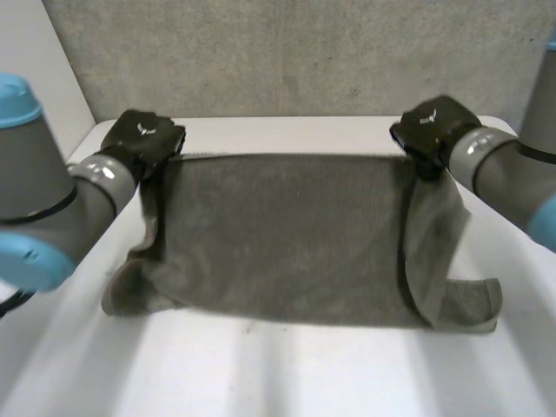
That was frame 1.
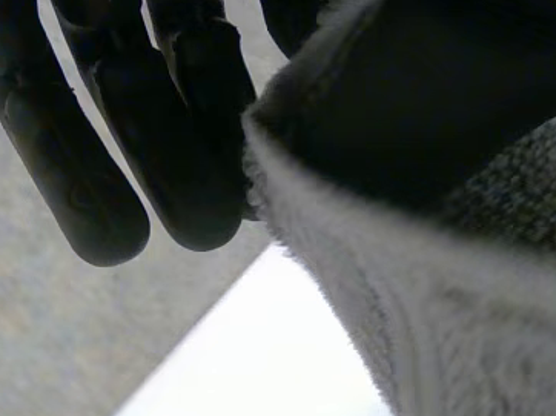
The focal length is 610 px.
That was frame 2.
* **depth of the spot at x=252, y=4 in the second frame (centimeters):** 66.1
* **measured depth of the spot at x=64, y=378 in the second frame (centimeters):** 59.7
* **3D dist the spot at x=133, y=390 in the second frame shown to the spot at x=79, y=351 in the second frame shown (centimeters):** 7.2
